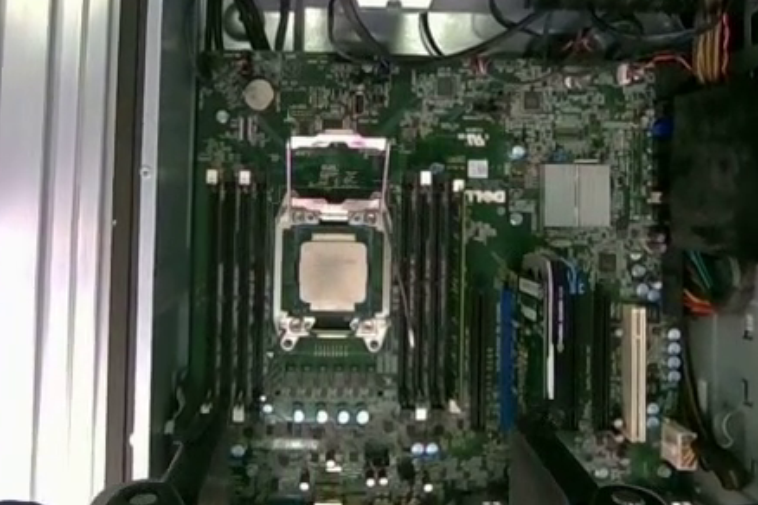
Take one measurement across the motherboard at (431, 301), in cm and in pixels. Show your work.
Real size ≈ 30.8 cm
Edge pixels: (192, 301), (661, 301)
Size in pixels = 661 − 192 = 469 px
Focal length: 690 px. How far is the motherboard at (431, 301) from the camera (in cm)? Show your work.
Distance = focal length × real size ÷ size in pixels = 690 × 30.8 ÷ 469 = 45.3 cm
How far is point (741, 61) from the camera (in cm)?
40.5
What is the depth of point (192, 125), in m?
0.45
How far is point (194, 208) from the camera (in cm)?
44.5
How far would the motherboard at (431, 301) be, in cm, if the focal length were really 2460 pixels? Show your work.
Distance = focal length × real size ÷ size in pixels = 2460 × 30.8 ÷ 469 = 161.6 cm
